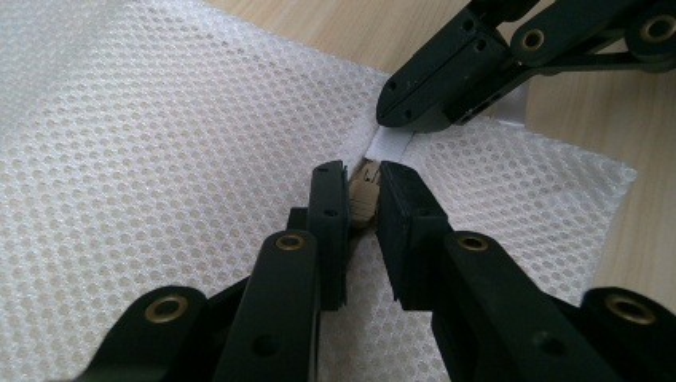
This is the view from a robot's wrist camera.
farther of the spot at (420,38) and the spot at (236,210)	the spot at (420,38)
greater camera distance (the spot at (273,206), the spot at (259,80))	the spot at (259,80)
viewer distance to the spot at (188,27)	0.140 m
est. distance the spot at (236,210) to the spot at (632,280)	0.139 m
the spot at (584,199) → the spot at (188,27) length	0.160 m
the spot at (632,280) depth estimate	0.119 m
